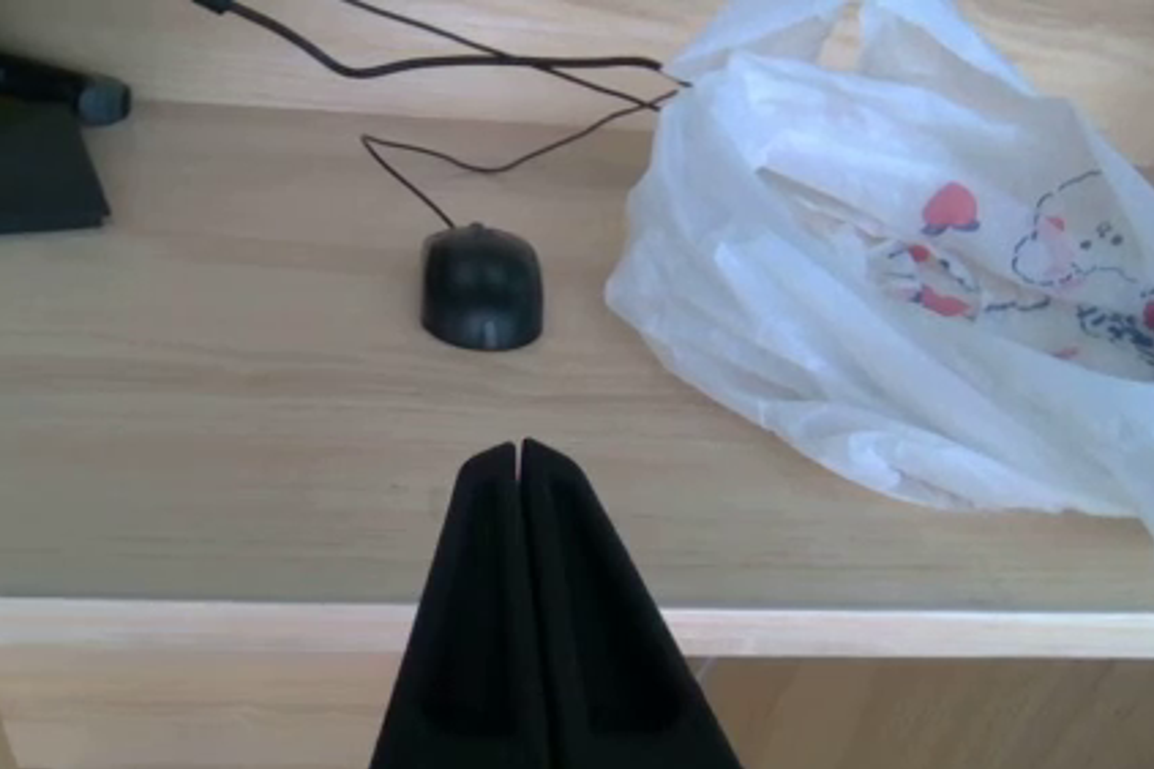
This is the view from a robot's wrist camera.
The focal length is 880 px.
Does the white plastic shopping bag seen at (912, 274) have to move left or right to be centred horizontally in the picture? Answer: left
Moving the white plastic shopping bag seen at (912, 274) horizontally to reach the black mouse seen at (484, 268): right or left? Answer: left
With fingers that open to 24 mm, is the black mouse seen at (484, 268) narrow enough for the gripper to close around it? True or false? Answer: False.
